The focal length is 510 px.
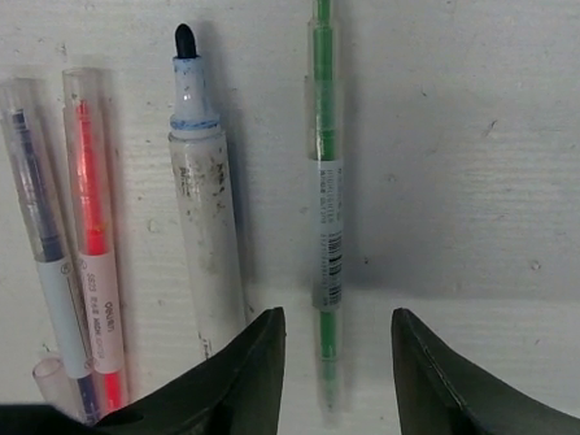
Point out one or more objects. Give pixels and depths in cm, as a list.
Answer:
- blue pen (39,226): 15.9 cm
- white marker (204,213): 13.9 cm
- thin green pen (326,161): 13.7 cm
- red pen (91,239): 15.6 cm

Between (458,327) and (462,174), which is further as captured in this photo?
(458,327)

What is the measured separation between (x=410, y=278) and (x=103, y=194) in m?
0.094

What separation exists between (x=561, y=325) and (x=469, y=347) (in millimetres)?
29

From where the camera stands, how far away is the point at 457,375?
0.092 meters

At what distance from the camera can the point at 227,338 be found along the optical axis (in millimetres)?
160

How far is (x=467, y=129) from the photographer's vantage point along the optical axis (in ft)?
0.426

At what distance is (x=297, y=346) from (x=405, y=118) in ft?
0.279

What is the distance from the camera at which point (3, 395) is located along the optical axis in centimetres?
20.9

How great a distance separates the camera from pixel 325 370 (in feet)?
0.576

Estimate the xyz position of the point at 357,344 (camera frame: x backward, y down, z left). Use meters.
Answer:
(-0.168, 0.042, -0.023)

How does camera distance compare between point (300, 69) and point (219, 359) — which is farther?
point (300, 69)

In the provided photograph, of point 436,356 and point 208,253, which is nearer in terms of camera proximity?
point 436,356

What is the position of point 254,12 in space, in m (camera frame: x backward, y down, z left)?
(-0.127, -0.050, 0.008)

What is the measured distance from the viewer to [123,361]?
184 mm

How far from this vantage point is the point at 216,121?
13.2 centimetres

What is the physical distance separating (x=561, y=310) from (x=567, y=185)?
0.042 meters

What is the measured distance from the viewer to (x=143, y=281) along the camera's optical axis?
0.171 meters
